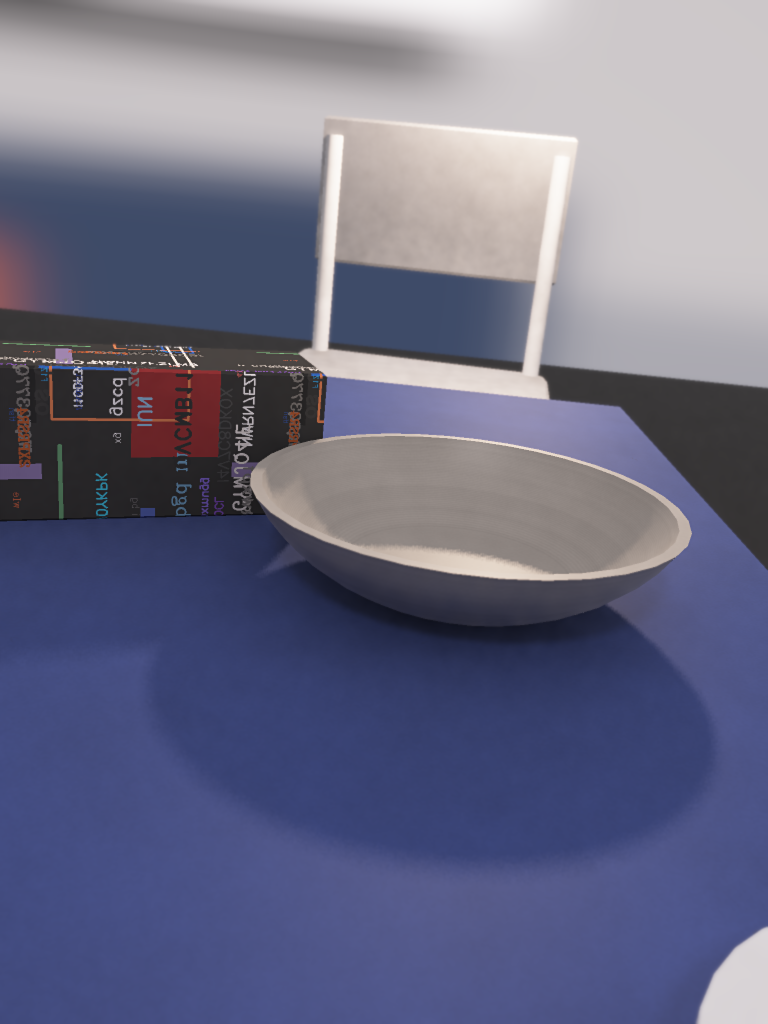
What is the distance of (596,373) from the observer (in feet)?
14.668

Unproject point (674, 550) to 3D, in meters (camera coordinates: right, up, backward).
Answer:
(0.069, -0.009, -0.214)

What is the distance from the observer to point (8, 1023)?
110 mm

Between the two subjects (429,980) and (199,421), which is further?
(199,421)

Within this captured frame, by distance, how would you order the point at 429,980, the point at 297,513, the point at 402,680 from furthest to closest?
the point at 297,513 > the point at 402,680 > the point at 429,980

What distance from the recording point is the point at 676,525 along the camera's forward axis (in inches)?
9.18

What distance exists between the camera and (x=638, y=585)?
21.1 cm

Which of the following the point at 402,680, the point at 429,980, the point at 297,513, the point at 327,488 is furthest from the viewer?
the point at 327,488

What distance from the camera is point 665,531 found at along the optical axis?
0.238 metres

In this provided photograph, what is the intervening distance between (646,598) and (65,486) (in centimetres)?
16.8

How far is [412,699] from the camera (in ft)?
0.622

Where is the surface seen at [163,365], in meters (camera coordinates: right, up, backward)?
(-0.064, 0.043, -0.265)

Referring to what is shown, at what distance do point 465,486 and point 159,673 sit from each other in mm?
130

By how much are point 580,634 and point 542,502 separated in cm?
6.4

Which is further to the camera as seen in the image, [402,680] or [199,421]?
[199,421]

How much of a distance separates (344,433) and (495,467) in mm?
114

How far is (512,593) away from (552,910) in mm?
71

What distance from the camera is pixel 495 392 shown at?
4.656 feet

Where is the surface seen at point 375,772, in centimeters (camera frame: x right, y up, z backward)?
(-0.2, -4.7, -16.4)

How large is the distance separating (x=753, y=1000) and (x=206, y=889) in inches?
2.95

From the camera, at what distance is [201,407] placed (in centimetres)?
26.6

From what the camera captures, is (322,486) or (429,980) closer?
(429,980)

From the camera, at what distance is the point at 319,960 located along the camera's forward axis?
0.404ft
